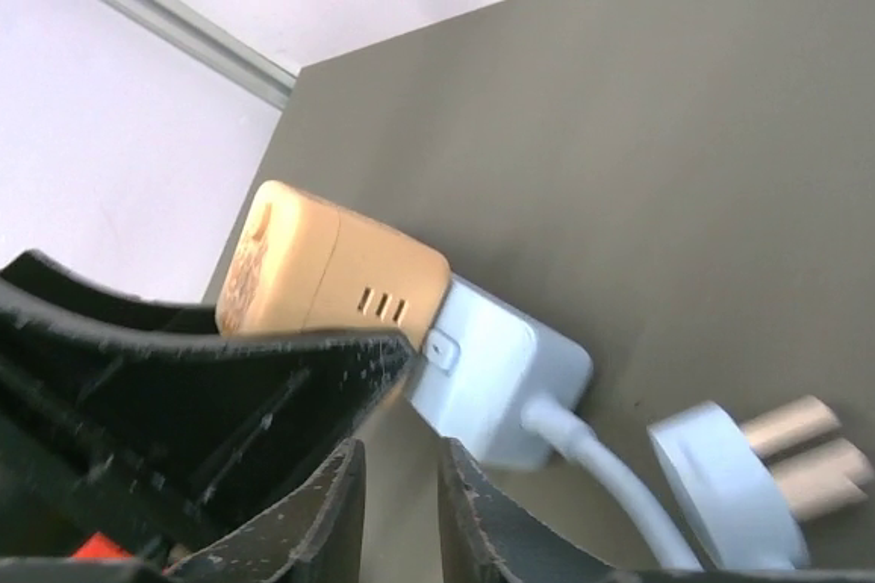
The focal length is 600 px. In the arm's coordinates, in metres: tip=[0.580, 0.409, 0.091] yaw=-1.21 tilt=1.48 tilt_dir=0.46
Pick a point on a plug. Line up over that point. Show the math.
Plug: pixel (314, 265)
Going straight down, the gripper lands at: (549, 503)
Gap right in the image ≈ -0.010 m
Gap up in the image ≈ 0.053 m
Image right, in the arm's axes = (cos(yaw), sin(yaw)) = (cos(-1.21), sin(-1.21)) = (0.353, -0.936)
Image up, in the arm's axes = (-sin(yaw), cos(yaw)) = (0.936, 0.353)
Move = gap right × image right + gap up × image up = -0.010 × (0.353, -0.936) + 0.053 × (0.936, 0.353) = (0.046, 0.028) m
New position = tip + move = (0.580, 0.409) + (0.046, 0.028) = (0.626, 0.437) m
Distance to move = √(0.046² + 0.028²) = 0.054 m
Lined up before moving (within 0.02 m)? 0.054 ≥ 0.02, so no
